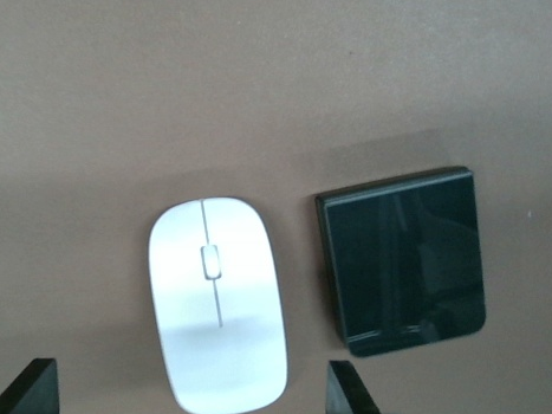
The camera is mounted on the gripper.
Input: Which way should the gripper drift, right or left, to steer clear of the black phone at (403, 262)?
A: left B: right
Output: A
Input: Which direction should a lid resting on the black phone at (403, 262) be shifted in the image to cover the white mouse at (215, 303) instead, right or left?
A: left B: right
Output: A
